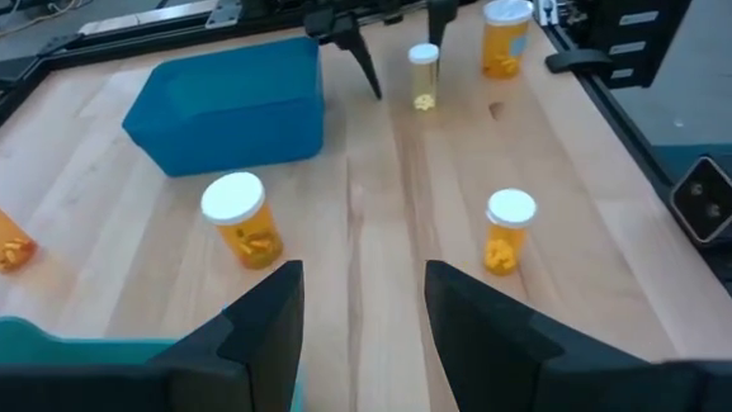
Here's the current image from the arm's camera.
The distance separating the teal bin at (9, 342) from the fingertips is 24.1 centimeters.
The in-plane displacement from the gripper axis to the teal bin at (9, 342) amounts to 19.7 centimeters left and 9.9 centimeters down.
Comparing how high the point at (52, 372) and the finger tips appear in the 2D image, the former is lower.
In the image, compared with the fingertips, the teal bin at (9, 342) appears lower.
